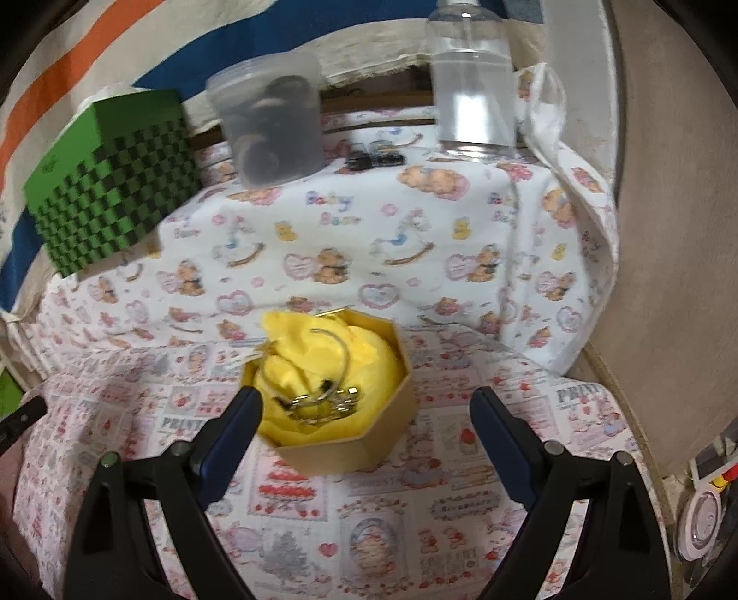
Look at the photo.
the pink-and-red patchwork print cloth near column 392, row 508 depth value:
5 inches
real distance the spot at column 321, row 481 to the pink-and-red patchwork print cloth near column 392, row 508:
2 inches
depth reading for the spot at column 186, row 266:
8 inches
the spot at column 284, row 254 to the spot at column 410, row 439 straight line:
7 inches
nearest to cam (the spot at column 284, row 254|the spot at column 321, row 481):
The spot at column 321, row 481
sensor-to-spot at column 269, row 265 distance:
9 inches
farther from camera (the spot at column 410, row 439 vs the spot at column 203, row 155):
The spot at column 203, row 155
